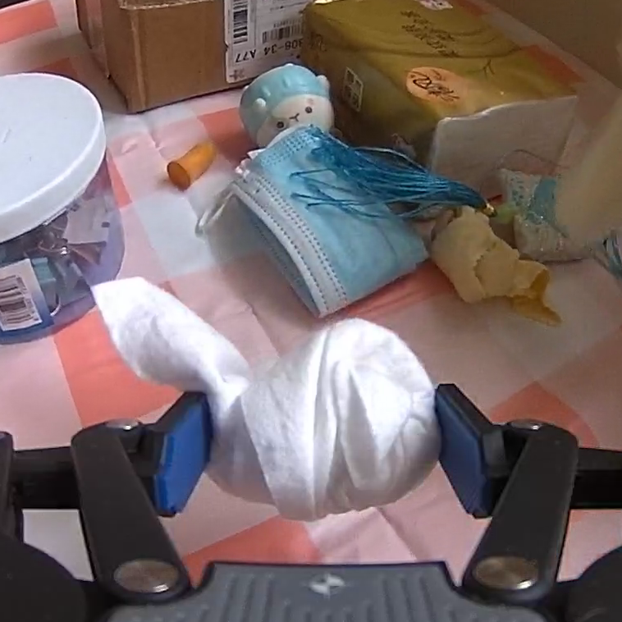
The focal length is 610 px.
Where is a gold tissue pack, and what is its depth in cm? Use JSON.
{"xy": [416, 70], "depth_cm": 28.0}
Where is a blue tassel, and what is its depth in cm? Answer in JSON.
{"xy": [383, 185], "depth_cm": 26.3}
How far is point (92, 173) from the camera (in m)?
0.216
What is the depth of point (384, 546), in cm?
18.2
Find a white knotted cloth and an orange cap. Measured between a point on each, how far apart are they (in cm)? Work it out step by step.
White knotted cloth: at (326, 423), depth ≈ 12.5 cm
Orange cap: at (190, 164), depth ≈ 29.4 cm
Gap in the image plane ≈ 10.3 cm
Depth gap = 29.4 - 12.5 = 16.9 cm
Distance = sqrt(gap in the image plane^2 + depth gap^2) = sqrt(10.3^2 + 16.9^2) = 19.8 cm
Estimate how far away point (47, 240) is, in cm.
20.7
